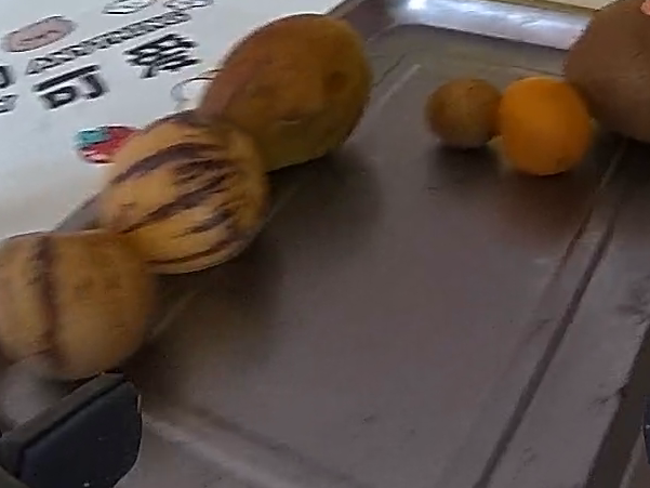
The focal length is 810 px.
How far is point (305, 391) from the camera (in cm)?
21.6
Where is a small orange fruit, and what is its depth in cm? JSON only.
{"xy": [542, 114], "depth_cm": 27.0}
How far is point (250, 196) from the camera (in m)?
0.241
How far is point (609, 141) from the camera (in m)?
0.301
